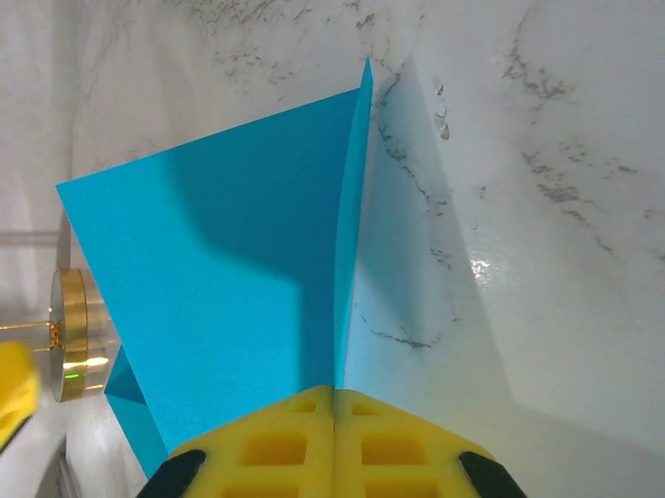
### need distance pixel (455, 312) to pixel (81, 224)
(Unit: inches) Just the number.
3.7

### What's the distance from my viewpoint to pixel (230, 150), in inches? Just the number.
4.0

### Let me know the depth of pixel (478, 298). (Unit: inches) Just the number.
3.3

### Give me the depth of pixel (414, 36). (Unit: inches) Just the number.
3.9

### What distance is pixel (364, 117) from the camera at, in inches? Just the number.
4.1

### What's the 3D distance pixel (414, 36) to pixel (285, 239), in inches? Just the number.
2.3

